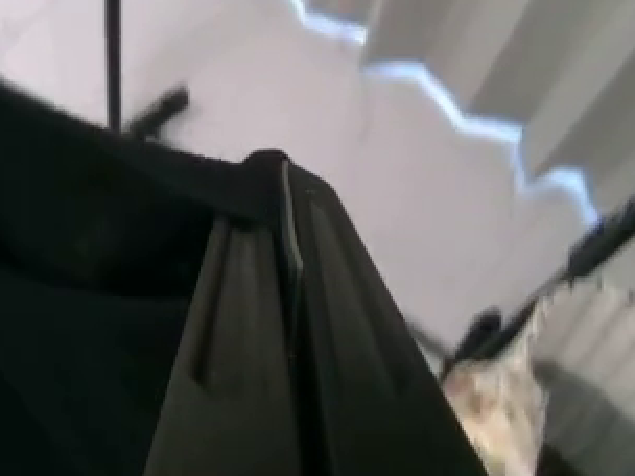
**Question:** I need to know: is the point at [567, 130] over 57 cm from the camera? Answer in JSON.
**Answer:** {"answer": true}

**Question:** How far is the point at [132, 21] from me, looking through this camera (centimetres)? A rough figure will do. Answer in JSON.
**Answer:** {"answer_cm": 143}

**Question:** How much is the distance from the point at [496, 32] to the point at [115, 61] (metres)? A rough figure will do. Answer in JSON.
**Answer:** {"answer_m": 0.71}

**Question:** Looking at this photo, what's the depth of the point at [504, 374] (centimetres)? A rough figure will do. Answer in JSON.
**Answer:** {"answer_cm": 63}

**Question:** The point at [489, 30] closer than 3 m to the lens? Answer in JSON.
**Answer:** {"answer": true}

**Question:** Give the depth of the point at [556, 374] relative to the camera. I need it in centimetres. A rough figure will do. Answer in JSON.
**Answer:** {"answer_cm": 90}

